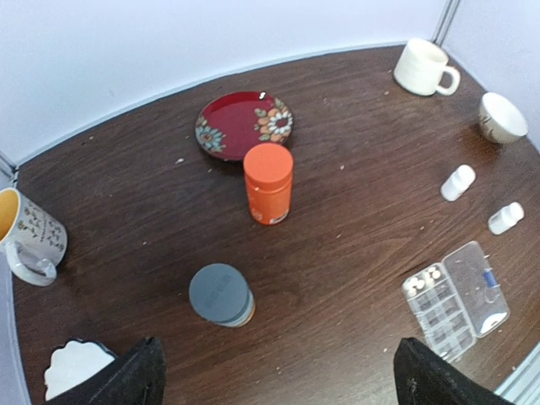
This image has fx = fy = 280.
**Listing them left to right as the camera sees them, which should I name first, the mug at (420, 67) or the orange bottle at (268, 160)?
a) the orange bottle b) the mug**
a

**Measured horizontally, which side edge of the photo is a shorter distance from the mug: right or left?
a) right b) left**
a

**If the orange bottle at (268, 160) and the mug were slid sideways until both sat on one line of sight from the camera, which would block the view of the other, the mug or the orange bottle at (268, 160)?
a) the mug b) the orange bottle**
b

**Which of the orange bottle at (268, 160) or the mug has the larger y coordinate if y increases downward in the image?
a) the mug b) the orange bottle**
b

